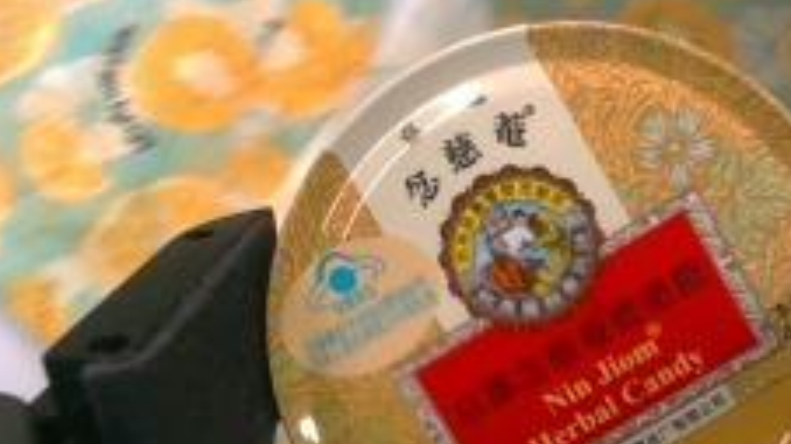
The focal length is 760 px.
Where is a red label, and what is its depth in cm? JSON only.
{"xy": [537, 393], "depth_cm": 7.9}
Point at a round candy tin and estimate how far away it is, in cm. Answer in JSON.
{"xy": [565, 319], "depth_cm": 7.8}
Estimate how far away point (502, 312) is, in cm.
7.8
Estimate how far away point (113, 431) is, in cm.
6.4
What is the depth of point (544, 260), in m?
0.078
